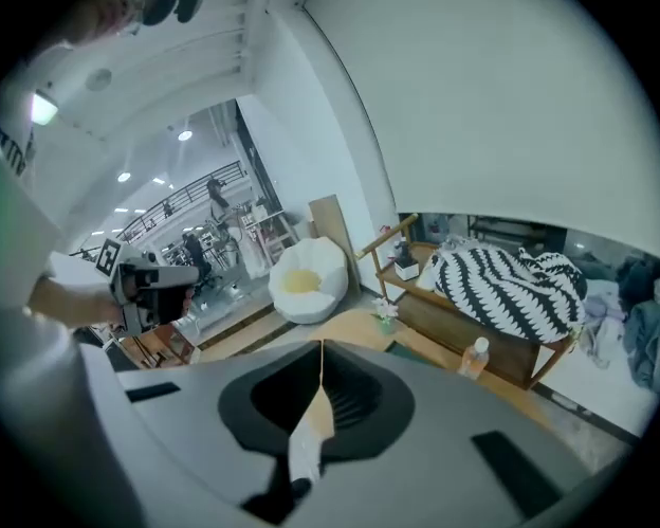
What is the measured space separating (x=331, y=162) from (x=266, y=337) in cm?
163.0

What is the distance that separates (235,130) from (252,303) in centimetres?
642.4

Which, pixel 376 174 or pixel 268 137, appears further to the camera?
pixel 268 137

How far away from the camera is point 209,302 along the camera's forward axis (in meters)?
2.20

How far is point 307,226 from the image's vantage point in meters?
2.13

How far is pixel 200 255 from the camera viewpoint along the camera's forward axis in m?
2.85

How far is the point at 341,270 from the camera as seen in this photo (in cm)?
143.6

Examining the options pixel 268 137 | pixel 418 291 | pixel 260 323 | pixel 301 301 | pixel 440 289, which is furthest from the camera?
pixel 268 137

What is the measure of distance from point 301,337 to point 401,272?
118.1 centimetres

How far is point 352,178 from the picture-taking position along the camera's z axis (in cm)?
94.9

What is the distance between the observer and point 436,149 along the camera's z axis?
0.61 metres

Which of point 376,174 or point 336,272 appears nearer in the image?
point 376,174

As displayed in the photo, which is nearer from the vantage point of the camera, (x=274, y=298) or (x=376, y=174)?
(x=376, y=174)

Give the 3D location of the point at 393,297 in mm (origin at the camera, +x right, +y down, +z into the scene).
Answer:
(528, 278, 1266)

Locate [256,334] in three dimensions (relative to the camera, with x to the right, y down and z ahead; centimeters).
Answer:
(-75.0, 72.8, 148.1)

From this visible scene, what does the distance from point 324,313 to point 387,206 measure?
98.4 centimetres

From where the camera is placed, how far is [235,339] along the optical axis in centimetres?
150.4

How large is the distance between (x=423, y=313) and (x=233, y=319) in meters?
1.93

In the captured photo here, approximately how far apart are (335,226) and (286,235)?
2.911 feet

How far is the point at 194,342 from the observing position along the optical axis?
1.48 m

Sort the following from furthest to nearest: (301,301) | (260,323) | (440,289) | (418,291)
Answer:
(260,323) → (301,301) → (418,291) → (440,289)

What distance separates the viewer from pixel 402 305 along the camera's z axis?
0.77 metres

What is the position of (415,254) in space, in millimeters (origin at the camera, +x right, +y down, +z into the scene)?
(405, -45, 717)
